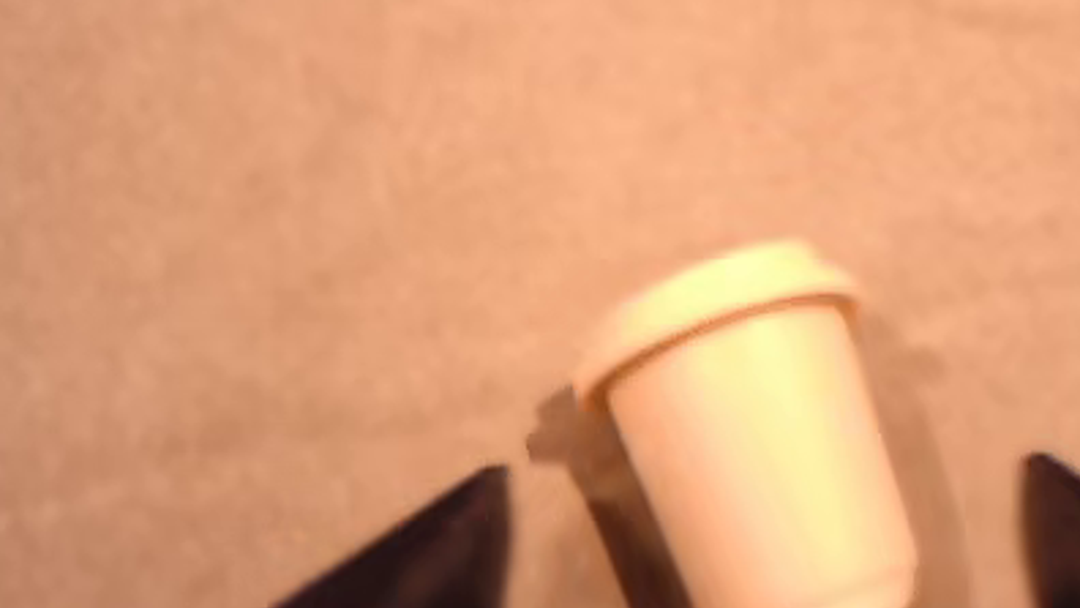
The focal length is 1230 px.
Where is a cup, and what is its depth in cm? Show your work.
Pixel: (724, 372)
Edges: (649, 499), (873, 412)
Apparent size = sqrt((873 - 649)**2 + (499 - 412)**2) = 240 px
Physical size ~ 2.7 cm
Depth = focal length * physical size / apparent size = 1230 * 2.7 / 240 = 13.8 cm
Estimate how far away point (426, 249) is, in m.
0.167
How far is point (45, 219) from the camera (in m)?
0.158
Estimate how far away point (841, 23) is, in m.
0.214
